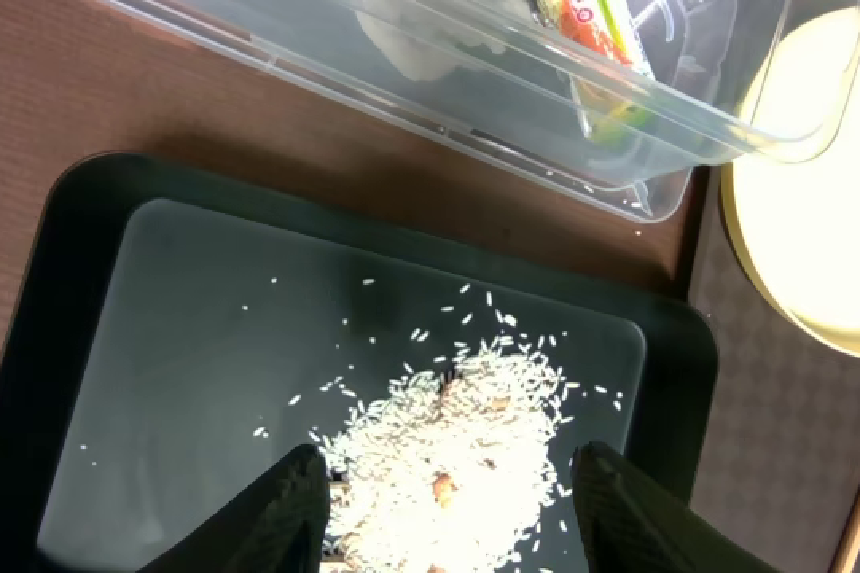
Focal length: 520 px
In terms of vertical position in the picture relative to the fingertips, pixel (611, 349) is further up.
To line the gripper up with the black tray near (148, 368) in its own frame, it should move 12 centimeters to the left and 5 centimeters down.
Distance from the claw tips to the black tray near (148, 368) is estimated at 17 centimeters.
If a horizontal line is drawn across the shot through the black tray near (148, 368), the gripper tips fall below it.
